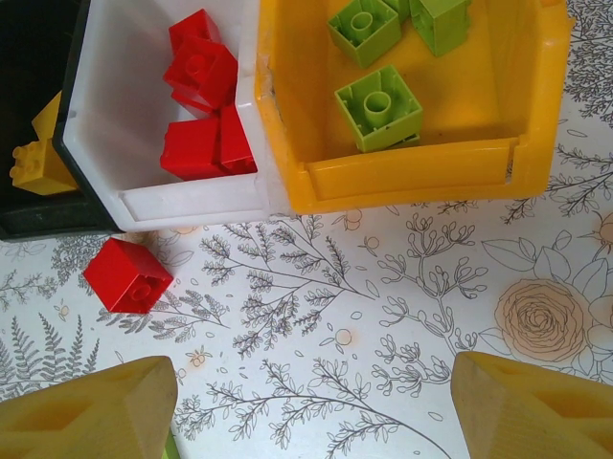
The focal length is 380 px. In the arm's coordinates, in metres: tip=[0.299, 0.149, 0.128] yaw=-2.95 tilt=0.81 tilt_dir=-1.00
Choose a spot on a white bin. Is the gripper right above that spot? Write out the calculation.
White bin: at (182, 206)
Where the gripper would land: (391, 356)
Gap right in the image ≈ -0.107 m
Gap up in the image ≈ 0.086 m
Image right, in the arm's axes = (cos(yaw), sin(yaw)) = (cos(-2.95), sin(-2.95)) = (-0.982, -0.190)
Image up, in the arm's axes = (-sin(yaw), cos(yaw)) = (0.190, -0.982)
Move = gap right · image right + gap up · image up = -0.107 · (-0.982, -0.190) + 0.086 · (0.190, -0.982) = (0.121, -0.064) m
Target = tip + move = (0.299, 0.149) + (0.121, -0.064) = (0.420, 0.085) m
Distance to move = √(0.121² + (-0.064)²) = 0.137 m
Lined up (within 0.02 m)? 0.137 ≥ 0.02, so no
